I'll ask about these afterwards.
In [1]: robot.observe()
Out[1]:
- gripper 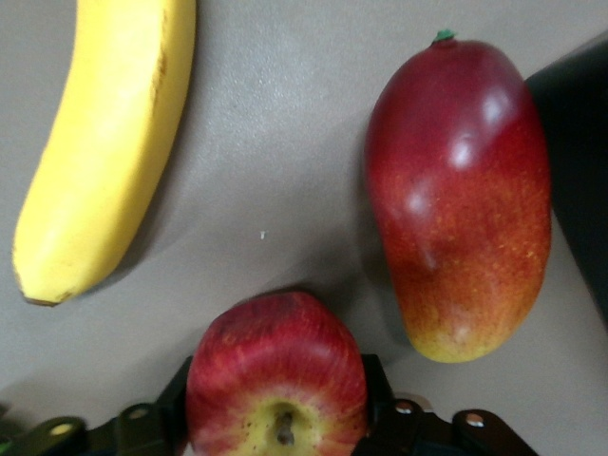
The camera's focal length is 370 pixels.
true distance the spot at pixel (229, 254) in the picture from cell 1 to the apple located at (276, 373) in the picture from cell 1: 0.062 m
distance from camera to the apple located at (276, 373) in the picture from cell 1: 0.120 m
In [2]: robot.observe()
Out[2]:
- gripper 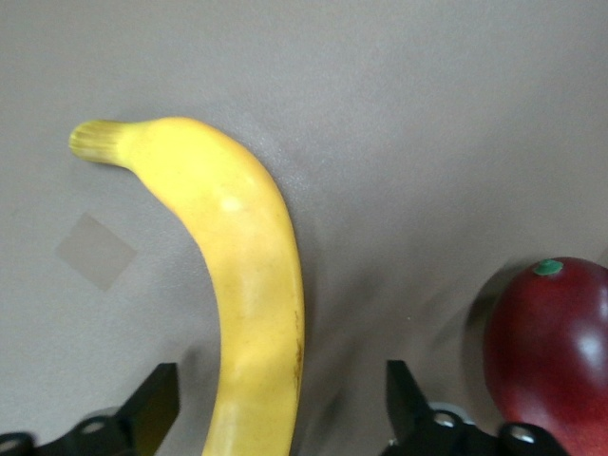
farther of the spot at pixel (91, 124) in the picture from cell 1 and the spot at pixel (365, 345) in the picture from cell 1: the spot at pixel (365, 345) in the picture from cell 1
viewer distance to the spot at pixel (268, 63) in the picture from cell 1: 0.150 m
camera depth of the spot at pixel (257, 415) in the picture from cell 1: 0.121 m
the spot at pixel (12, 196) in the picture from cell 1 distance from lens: 0.152 m
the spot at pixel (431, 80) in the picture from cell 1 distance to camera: 0.116 m
